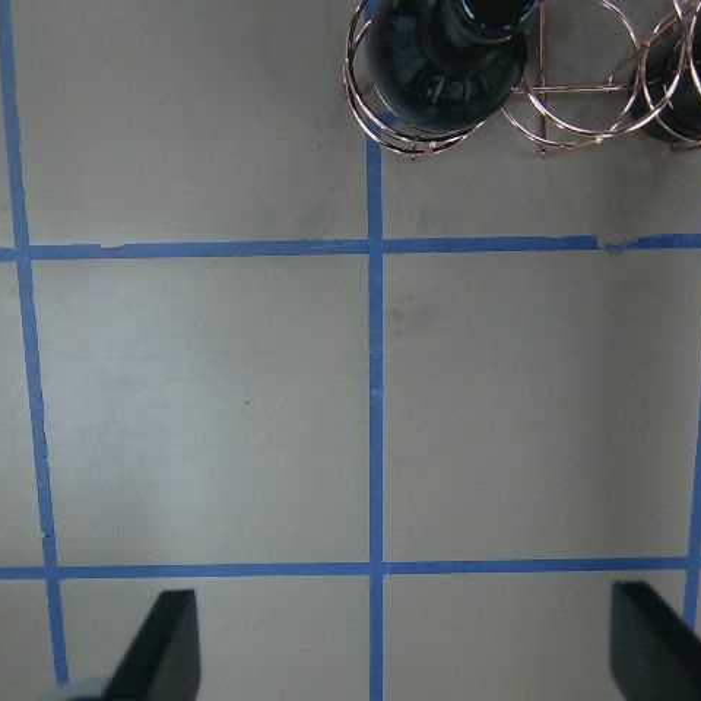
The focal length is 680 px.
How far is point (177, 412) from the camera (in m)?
0.487
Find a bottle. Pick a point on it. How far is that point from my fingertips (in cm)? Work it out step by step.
Where the fingertips would meet: at (400, 600), depth ≈ 16.0 cm
Bottle: at (449, 59), depth ≈ 26.4 cm
Ahead = object depth - fingertip depth = 26.4 - 16.0 = 10.4 cm
Right of the fingertips ≈ 2.6 cm
Down from the fingertips ≈ -17.3 cm
Straight-line distance = √(ahead² + right² + down²) = √(10.4² + 2.6² + (-17.3)²) = 20.4 cm
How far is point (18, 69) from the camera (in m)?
0.447
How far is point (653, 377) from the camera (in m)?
0.481
